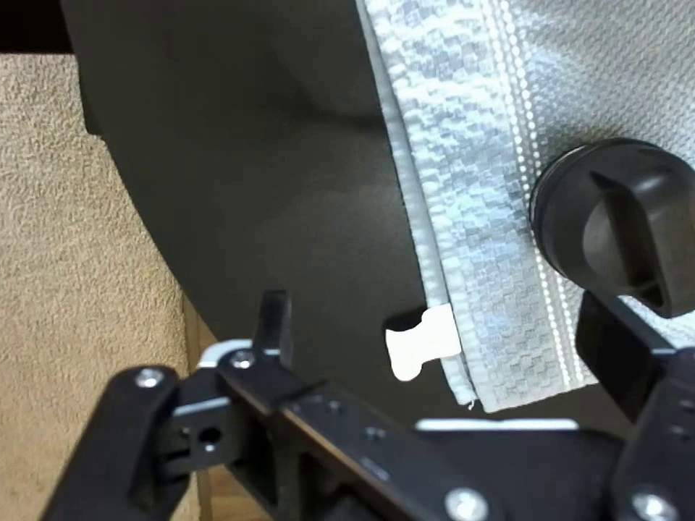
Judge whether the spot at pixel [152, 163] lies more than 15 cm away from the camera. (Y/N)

Y

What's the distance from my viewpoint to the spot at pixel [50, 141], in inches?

39.0 in

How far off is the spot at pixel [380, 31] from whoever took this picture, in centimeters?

26.1 cm

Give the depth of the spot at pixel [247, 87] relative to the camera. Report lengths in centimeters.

26.9 cm

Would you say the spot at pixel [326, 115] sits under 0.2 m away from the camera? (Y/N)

N

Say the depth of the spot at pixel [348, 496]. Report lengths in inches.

3.2 in

